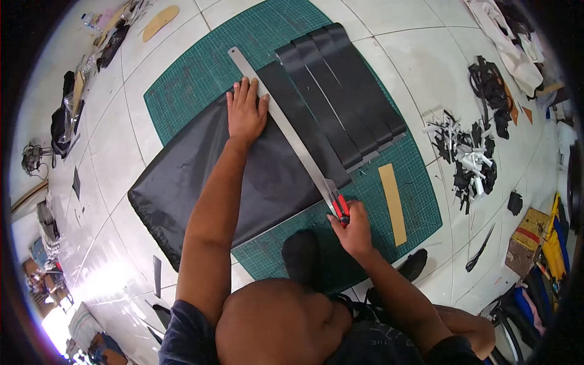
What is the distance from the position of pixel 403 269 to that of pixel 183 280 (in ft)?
1.960

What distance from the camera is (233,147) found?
350 mm

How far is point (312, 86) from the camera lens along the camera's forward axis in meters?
0.406

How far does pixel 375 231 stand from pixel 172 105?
26.78 inches

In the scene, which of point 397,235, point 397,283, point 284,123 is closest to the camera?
point 397,283

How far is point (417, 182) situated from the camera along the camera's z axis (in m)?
0.441

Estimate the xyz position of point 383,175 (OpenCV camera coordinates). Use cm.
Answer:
(22.1, -3.1, 43.8)

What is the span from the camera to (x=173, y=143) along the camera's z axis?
0.428 m

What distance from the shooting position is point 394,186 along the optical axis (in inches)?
17.42

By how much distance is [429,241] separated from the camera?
18.64 inches

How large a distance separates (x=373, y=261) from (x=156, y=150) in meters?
0.638

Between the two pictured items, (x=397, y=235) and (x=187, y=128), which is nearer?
(x=187, y=128)

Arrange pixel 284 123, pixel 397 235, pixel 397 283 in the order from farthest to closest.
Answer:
pixel 397 235, pixel 284 123, pixel 397 283

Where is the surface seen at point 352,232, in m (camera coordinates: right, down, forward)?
(0.124, 0.100, 0.387)

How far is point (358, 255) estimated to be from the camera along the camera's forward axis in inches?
14.87

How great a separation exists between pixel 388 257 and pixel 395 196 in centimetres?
18.9

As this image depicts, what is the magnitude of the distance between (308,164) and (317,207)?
11.3 centimetres

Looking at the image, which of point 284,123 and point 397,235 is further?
point 397,235

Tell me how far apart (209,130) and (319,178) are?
0.301 m

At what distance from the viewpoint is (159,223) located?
0.465m

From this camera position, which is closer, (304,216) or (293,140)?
(293,140)

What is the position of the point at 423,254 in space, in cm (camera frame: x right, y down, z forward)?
(41.2, 21.6, 47.3)

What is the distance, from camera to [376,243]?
0.475 metres
